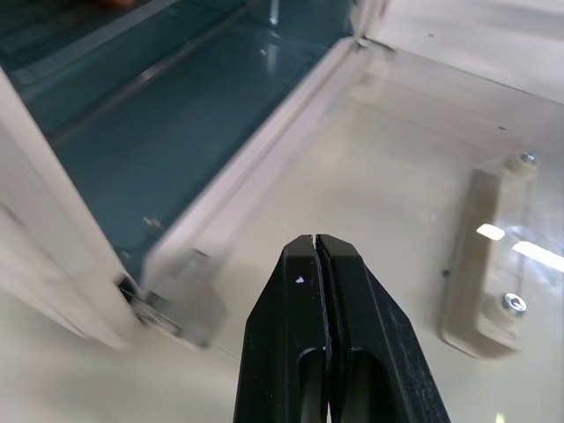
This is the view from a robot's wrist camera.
depth from camera for the surface at (416,227) Roughly 19.5 centimeters.
Estimate the distance from the camera to the surface at (309,35). Roughly 26.4 centimeters.
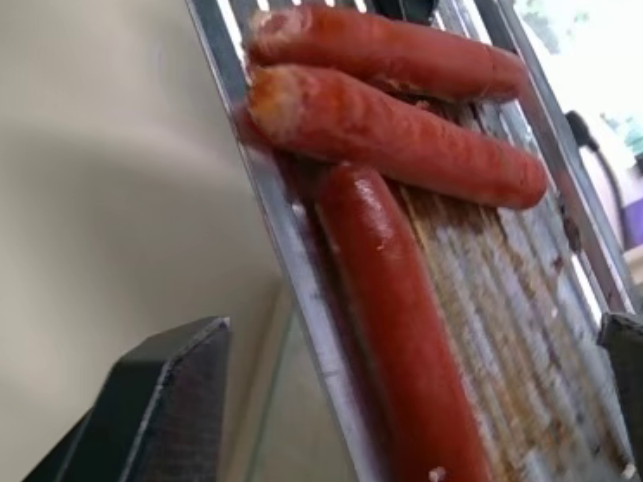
depth from camera for the surface at (341,206) Roughly 14.3 centimeters.
Estimate the distance from the camera to the surface at (78,213). Roughly 21.4 centimeters.
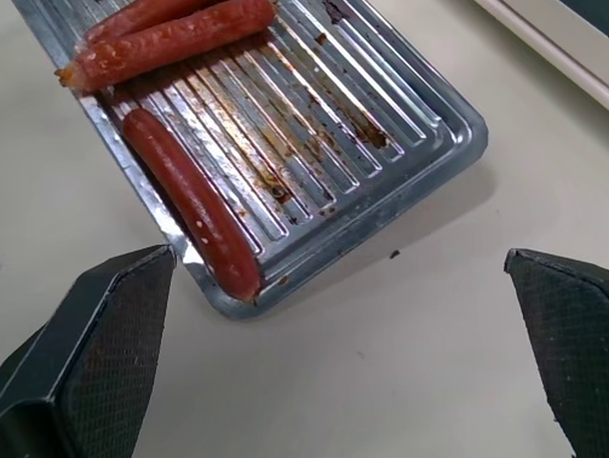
depth from camera for the surface at (339,247) Roughly 21.1 centimeters.
Estimate the distance from the camera to the surface at (343,53). Roughly 26.2 centimeters.
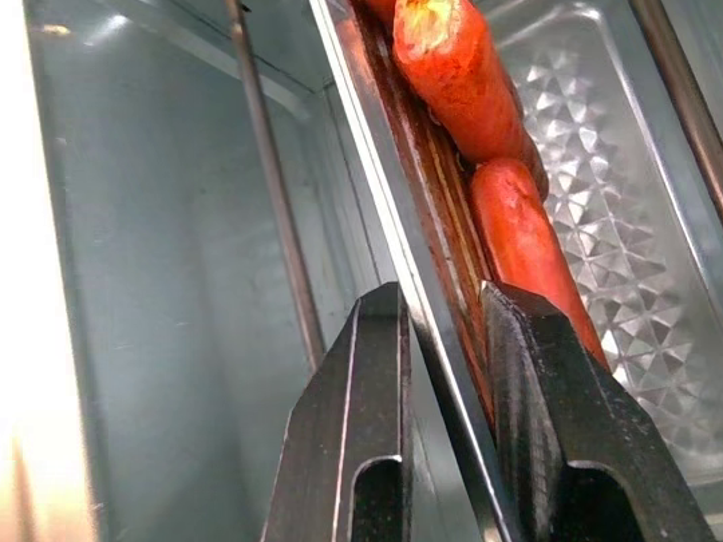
depth from camera for the surface at (466,135) Roughly 13.7 centimeters.
Estimate the distance from the camera to the surface at (466,16). Roughly 11.6 centimeters.
